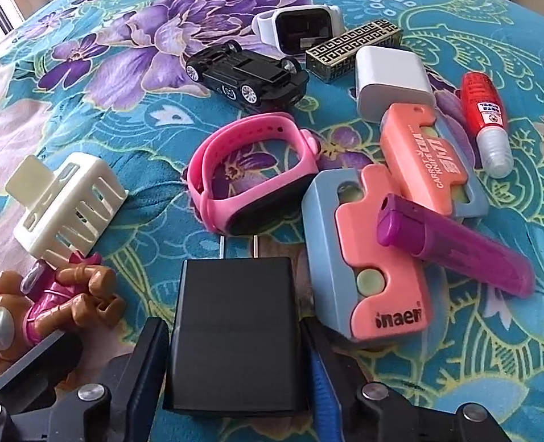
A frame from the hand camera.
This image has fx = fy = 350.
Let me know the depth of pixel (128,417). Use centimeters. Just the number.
6.6
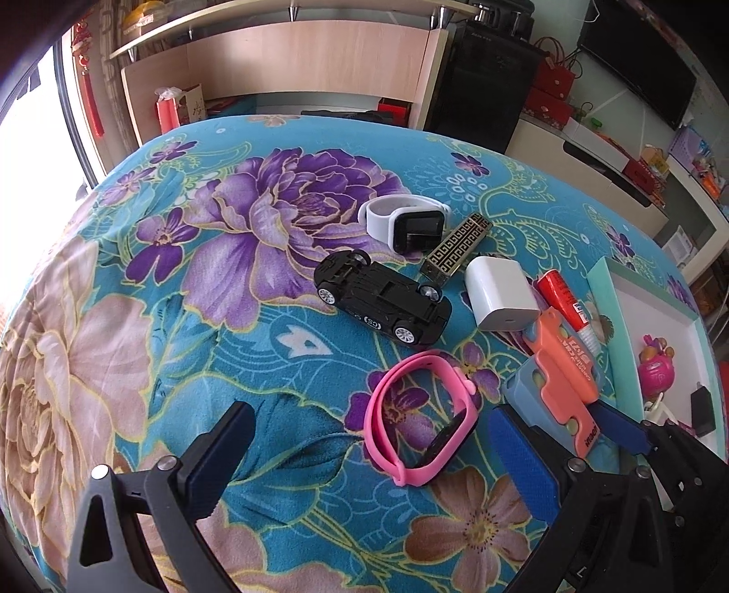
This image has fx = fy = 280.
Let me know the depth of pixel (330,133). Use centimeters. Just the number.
27.4
